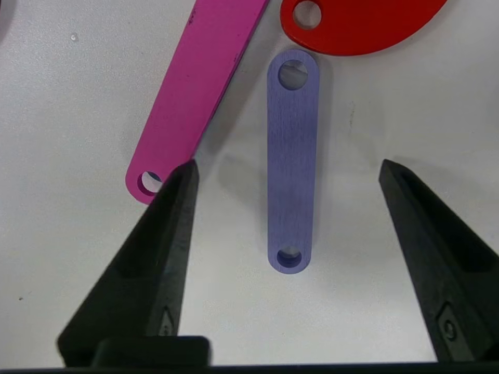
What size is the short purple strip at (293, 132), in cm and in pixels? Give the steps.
Physical span ≈ 8.9 cm
Edge pixels: (293, 49), (293, 274)
Span in pixels = 274 − 49 = 225 px
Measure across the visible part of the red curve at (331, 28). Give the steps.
Physical span ≈ 4.4 cm
Edge pixels: (283, 28), (421, 28)
Span in pixels = 421 − 283 = 138 px
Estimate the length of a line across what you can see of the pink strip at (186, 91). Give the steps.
Physical span ≈ 2.1 cm
Edge pixels: (162, 80), (217, 107)
Span in pixels = √((217 − 162)² + (107 − 80)²) = 61 px
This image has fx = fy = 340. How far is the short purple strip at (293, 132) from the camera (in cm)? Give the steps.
Distance from the camera = focal length × physical span / span in pixels = 340 × 8.9 / 225 = 13.4 cm
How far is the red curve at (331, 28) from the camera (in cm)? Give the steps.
Distance from the camera = focal length × physical span / span in pixels = 340 × 4.4 / 138 = 10.8 cm
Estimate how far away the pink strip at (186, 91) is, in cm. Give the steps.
Distance from the camera = focal length × physical span / span in pixels = 340 × 2.1 / 61 = 11.7 cm
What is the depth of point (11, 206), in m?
0.15
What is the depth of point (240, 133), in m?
0.13
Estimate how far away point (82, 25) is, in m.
0.12
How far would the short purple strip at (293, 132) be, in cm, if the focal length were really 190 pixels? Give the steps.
Distance from the camera = focal length × physical span / span in pixels = 190 × 8.9 / 225 = 7.5 cm
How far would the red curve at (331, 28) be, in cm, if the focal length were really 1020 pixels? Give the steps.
Distance from the camera = focal length × physical span / span in pixels = 1020 × 4.4 / 138 = 32.5 cm
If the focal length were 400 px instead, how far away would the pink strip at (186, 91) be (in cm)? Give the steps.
Distance from the camera = focal length × physical span / span in pixels = 400 × 2.1 / 61 = 13.8 cm
